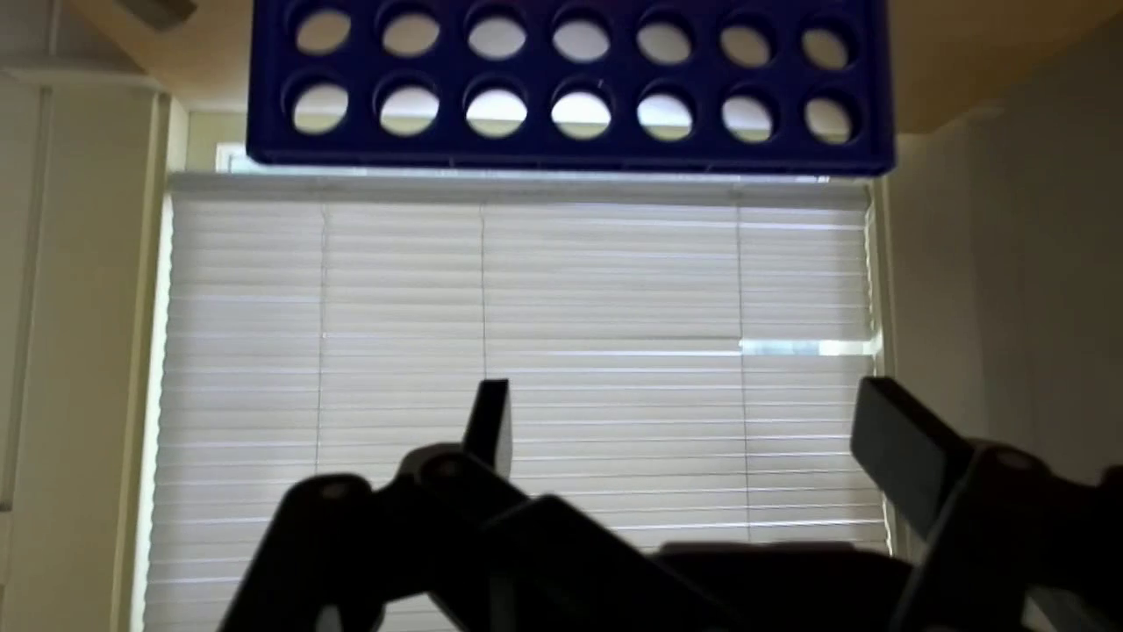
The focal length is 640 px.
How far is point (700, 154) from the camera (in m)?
0.257
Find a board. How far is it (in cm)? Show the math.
Pixel: (570, 153)
Edge pixels: (248, 89), (891, 89)
Size in pixels = 891 − 248 = 643 px
Physical size ≈ 25.7 cm
Distance from the camera = focal length × physical size / size in pixels = 640 × 25.7 / 643 = 25.6 cm
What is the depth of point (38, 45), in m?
0.762
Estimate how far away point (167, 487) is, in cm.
72.8
